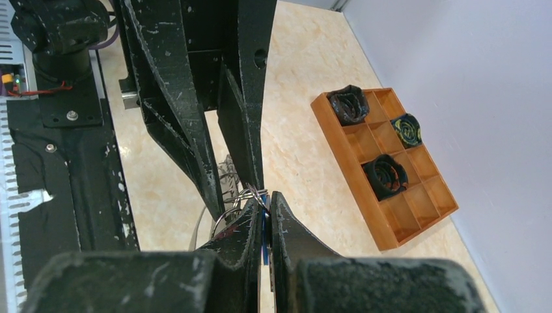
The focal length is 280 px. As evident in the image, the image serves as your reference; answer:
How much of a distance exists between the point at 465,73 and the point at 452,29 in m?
0.111

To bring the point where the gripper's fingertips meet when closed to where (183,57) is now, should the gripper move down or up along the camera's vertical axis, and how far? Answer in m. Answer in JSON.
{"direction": "up", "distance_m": 0.066}

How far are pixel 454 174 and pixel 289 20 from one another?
1.931 ft

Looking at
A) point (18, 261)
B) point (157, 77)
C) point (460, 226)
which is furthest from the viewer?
point (460, 226)

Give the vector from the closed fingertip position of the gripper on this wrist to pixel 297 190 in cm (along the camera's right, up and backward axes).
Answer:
(4.3, -3.9, -38.2)

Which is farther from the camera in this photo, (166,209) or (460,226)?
(460,226)

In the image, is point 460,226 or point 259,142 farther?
point 460,226

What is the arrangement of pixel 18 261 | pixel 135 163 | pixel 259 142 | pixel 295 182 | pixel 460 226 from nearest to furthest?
pixel 259 142, pixel 18 261, pixel 135 163, pixel 295 182, pixel 460 226

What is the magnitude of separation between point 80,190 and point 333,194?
425 millimetres

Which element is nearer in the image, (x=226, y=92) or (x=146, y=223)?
(x=226, y=92)

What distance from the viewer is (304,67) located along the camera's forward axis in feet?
2.278

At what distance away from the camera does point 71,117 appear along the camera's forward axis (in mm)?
389

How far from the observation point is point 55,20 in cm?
30.5

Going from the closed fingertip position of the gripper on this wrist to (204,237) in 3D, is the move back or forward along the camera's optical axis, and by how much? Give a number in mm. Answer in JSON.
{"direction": "forward", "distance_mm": 269}

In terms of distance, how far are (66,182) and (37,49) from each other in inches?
6.58

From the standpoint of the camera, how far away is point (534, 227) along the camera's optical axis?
601mm

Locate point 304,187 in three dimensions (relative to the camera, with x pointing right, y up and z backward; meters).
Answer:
(0.055, -0.056, -0.542)

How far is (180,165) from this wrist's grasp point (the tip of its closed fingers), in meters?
0.057

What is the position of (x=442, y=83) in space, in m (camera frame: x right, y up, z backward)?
(0.419, 0.190, -0.704)

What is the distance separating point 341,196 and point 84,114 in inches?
18.36

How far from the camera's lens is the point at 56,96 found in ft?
1.287

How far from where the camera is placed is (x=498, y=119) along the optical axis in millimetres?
620

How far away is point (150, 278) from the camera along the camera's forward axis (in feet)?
0.102

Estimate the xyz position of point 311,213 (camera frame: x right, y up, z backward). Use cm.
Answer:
(6.5, -10.2, -52.4)

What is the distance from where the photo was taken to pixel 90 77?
426mm

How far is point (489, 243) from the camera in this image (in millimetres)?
677

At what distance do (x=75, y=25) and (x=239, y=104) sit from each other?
11.92 inches
